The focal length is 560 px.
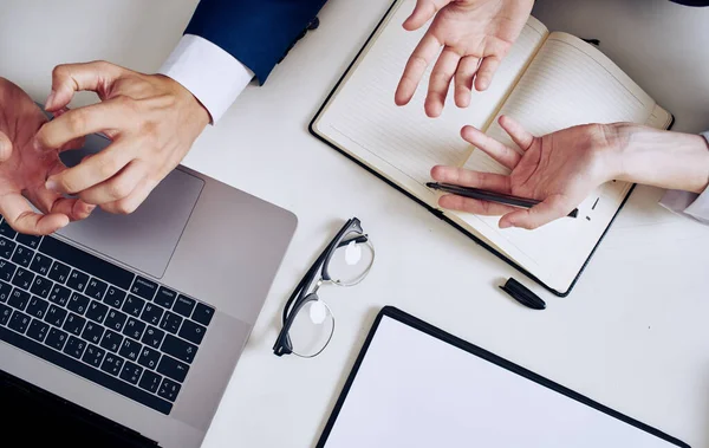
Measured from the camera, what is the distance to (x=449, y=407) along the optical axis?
0.71 meters

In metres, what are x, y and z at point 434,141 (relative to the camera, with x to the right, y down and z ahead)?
(0.11, -0.11, 0.76)

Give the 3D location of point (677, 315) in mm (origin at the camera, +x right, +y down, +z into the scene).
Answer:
(437, 123, 752)

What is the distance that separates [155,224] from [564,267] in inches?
21.3

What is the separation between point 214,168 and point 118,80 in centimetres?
16

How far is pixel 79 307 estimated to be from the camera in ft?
2.31

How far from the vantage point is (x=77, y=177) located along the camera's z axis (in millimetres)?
577

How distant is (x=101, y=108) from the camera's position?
604mm

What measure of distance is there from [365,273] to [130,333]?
309 mm

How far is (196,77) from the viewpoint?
0.72 meters

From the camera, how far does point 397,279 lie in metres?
0.75

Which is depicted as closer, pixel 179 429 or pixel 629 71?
pixel 179 429

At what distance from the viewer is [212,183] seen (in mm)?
732

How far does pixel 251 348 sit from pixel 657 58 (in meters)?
0.70

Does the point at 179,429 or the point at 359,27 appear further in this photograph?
the point at 359,27

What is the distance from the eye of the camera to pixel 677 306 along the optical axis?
0.75 m

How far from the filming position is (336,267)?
0.75 m

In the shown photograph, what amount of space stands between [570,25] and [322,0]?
1.20 feet

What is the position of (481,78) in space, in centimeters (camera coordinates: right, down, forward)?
(16, -19, 71)

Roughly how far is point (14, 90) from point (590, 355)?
811 millimetres
